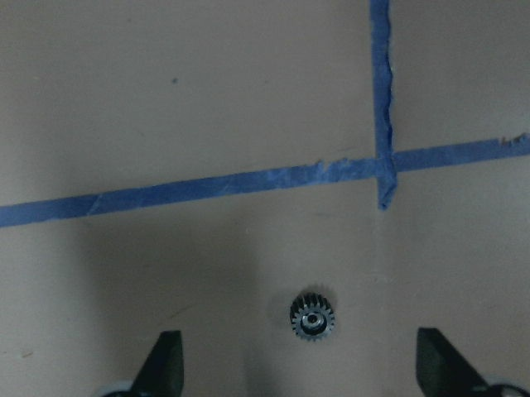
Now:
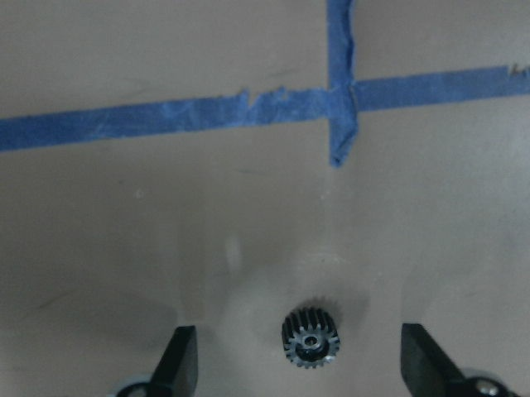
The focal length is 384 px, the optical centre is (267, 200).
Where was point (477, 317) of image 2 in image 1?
[498, 325]
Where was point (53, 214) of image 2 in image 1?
[188, 247]
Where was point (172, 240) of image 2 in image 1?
[268, 264]
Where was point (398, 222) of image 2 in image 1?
[430, 249]
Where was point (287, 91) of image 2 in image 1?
[349, 160]
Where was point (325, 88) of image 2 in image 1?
[374, 158]
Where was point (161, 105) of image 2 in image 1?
[266, 172]
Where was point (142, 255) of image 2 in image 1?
[246, 276]
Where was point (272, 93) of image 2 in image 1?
[338, 162]
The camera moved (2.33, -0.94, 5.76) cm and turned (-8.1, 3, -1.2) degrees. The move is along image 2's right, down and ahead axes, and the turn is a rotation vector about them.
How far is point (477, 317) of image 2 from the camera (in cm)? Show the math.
Match in image 1: (498, 325)
Lens distortion: small
With the camera's turn undone = (498, 325) rotated by (8.1, -3, 1.2) degrees = (462, 269)
Parallax in y = 269 - 317 = -48 px
Pixels from centre = 269 - 200 = 69 px
Depth = (focal length * move down - pixels from centre * move ahead) / parallax = (384 * (-0.94) - 69 * 5.76) / (-48) = (-360.96 - 397.44) / (-48) = -758.4 / (-48) = 15.8 cm
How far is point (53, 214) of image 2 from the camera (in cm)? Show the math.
Match in image 1: (188, 247)
Lens distortion: small
With the camera's turn undone = (188, 247) rotated by (8.1, -3, 1.2) degrees = (167, 191)
Parallax in x = 167 - 53 = 114 px
Pixels from centre = 167 - 267 = -100 px
Depth = (focal length * move right - pixels from centre * move ahead) / parallax = (384 * 2.33 - (-100) * 5.76) / 114 = (894.72 - (-576)) / 114 = 1470.72 / 114 = 12.9 cm
